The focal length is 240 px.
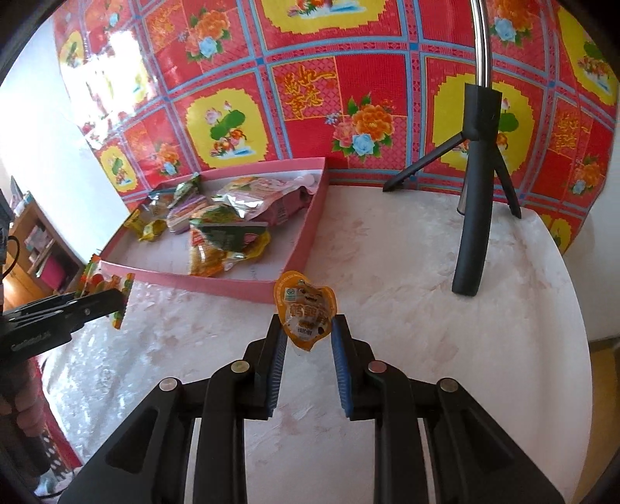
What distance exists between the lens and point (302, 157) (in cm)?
25.9

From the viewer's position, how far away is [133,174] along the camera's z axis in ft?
1.116

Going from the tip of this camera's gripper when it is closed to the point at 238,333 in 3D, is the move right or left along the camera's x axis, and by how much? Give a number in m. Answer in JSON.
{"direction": "left", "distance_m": 0.055}

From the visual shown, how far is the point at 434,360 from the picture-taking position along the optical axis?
0.421ft

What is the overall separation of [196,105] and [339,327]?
0.297m

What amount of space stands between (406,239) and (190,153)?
0.304m

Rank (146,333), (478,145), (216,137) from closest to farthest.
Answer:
(478,145)
(146,333)
(216,137)

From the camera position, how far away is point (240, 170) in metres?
0.288

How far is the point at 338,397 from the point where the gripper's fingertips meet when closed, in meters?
0.049

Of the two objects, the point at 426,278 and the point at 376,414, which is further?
the point at 426,278

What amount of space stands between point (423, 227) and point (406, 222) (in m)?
0.018

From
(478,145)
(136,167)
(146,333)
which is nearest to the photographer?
(478,145)

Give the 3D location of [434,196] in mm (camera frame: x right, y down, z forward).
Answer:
(136, -70, 231)

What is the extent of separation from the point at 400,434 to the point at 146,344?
0.213 meters

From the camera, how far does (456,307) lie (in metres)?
0.148

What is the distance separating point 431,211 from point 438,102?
0.367ft

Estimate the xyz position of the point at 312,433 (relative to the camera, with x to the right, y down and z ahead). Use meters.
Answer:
(0.001, 0.102, 0.113)

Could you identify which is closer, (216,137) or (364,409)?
(364,409)

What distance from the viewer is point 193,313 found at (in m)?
0.183

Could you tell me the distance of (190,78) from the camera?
195 millimetres

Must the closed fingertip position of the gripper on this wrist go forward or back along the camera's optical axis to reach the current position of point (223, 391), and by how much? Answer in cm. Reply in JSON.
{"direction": "back", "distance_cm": 6.7}

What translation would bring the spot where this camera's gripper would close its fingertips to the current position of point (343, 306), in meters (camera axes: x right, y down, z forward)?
(0.022, -0.003, 0.038)

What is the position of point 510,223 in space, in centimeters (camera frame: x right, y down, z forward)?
(21.4, -3.9, 18.7)

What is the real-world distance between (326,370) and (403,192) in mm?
201

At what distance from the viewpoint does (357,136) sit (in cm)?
22.1

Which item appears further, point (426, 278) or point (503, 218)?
point (503, 218)

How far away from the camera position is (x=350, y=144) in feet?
0.759
